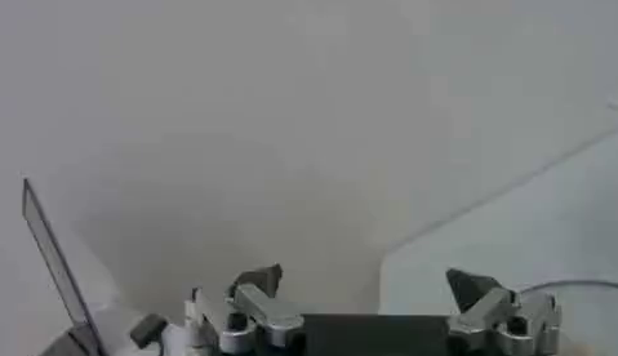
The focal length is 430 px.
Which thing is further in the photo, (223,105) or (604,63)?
(223,105)

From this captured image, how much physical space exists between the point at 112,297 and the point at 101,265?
8.7 centimetres

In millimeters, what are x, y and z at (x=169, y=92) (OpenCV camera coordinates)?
(-236, -147, 745)

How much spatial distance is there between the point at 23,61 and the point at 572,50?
89.1cm

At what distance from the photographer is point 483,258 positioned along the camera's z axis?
0.601m

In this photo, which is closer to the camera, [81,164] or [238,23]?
[238,23]

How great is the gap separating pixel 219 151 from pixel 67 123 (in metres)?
0.283

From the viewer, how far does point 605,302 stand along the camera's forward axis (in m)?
0.410

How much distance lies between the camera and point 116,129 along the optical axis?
2.605 feet

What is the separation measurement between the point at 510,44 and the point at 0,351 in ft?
4.348

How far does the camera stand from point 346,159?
741 millimetres

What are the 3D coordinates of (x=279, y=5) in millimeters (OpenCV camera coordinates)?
(-44, -263, 649)

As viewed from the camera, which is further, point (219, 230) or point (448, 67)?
point (219, 230)

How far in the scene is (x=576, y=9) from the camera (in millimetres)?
572

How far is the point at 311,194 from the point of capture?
78.2 cm

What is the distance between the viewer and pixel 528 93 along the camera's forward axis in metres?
0.634

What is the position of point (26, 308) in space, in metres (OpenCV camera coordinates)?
(-0.639, 0.298, 1.026)

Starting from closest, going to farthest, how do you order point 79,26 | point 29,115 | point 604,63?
point 604,63 < point 79,26 < point 29,115

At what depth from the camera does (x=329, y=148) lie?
738mm

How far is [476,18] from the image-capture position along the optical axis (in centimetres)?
60.5

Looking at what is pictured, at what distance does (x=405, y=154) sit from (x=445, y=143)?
69 mm

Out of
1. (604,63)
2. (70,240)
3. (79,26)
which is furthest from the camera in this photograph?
(70,240)

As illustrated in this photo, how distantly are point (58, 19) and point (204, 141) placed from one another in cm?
29.8
